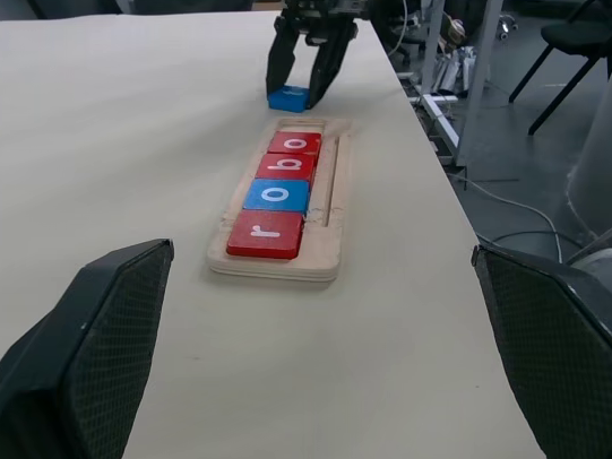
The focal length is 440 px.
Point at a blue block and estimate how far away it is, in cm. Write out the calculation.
Position in the image: (285, 196)
Endpoints: (247, 193), (307, 197)
Apparent size = sqrt((307 - 247)**2 + (197 - 193)**2) = 60 px
Actual size ~ 3.1 cm
Depth = focal length * actual size / apparent size = 440 * 3.1 / 60 = 22.7 cm
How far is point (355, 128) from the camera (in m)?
0.314
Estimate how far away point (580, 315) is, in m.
0.065
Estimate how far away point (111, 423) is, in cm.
6.9
